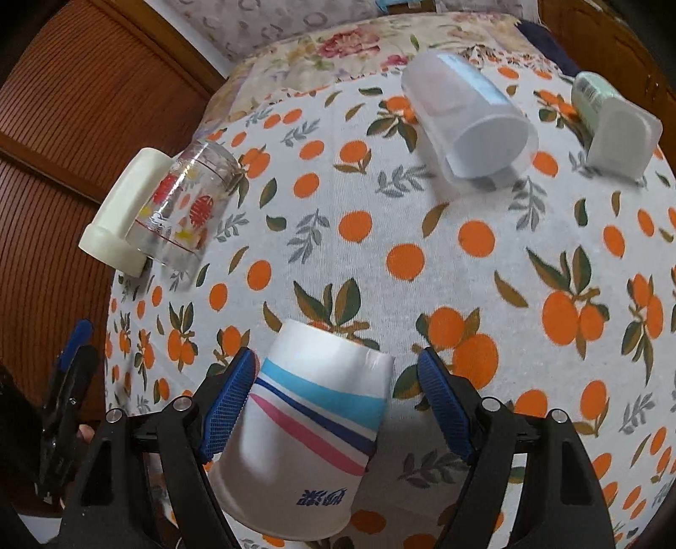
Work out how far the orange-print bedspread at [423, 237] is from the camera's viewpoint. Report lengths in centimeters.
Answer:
I'd estimate 13.7 cm.
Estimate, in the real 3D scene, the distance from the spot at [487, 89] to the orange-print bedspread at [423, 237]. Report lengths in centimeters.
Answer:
I get 9.1 cm.
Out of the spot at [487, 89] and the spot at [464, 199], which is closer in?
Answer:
The spot at [487, 89] is closer to the camera.
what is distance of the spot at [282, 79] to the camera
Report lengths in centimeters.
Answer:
Maybe 71.5 cm.
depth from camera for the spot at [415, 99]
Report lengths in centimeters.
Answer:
Maybe 12.3 cm.
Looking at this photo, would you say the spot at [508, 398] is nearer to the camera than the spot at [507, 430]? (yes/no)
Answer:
No.
